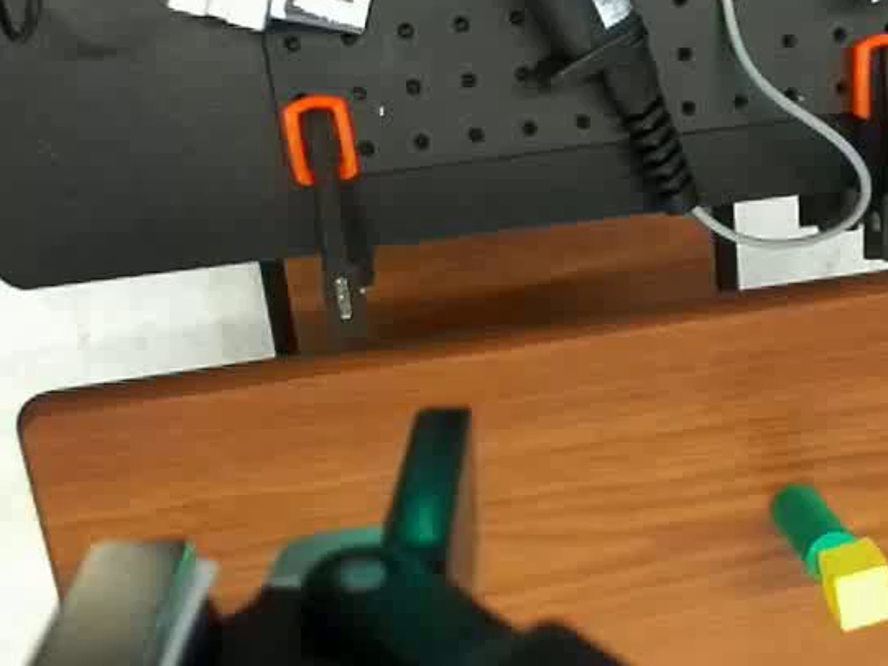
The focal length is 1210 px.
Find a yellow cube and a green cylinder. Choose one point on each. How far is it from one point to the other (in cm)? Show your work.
Yellow cube: at (855, 571), depth ≈ 61.1 cm
Green cylinder: at (804, 518), depth ≈ 65.8 cm
Difference in the image plane ≈ 2.6 cm
Depth difference = 65.8 - 61.1 = 4.7 cm
Total distance = sqrt(difference in the image plane^2 + depth difference^2) = sqrt(2.6^2 + 4.7^2) = 5.4 cm
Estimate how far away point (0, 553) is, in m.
1.43
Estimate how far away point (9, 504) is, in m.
1.41
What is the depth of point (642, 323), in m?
0.65
